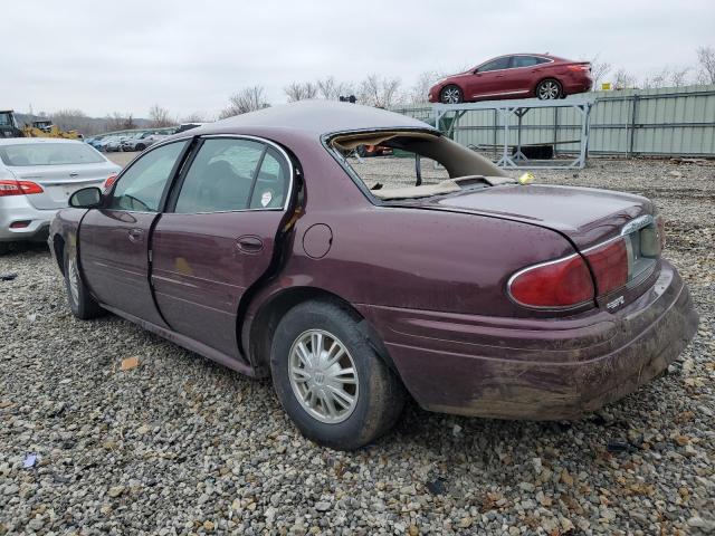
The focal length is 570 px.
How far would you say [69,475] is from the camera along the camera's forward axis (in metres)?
2.60

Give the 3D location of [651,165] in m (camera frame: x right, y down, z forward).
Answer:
(8.72, -3.03, 16.81)

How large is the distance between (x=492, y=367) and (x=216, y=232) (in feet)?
5.13

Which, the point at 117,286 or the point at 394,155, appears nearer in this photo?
the point at 117,286

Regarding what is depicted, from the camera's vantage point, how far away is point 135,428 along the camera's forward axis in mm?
2980

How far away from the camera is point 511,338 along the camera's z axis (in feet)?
6.61

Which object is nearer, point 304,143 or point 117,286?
point 304,143

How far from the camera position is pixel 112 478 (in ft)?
8.38

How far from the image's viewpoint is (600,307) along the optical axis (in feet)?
6.91

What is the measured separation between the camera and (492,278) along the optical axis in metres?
2.04

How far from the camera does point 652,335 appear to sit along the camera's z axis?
228 cm

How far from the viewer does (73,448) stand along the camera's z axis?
2.81 metres

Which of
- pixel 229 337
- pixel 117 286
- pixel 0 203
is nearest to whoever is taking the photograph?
pixel 229 337

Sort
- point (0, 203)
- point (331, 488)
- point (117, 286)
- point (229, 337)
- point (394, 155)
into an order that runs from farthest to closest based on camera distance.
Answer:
point (394, 155)
point (0, 203)
point (117, 286)
point (229, 337)
point (331, 488)

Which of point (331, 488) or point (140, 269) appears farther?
point (140, 269)

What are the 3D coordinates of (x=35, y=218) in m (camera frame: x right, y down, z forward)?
(-3.89, -0.60, 6.85)

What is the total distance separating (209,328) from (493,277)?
168 cm

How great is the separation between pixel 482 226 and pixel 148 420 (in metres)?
2.09

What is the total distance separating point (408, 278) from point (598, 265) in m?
0.70

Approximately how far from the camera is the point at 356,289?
2334 millimetres

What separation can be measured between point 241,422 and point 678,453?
2.08 metres

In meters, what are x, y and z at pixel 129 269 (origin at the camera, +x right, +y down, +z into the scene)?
(-1.44, 0.01, 3.58)

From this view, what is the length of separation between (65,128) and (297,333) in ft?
287
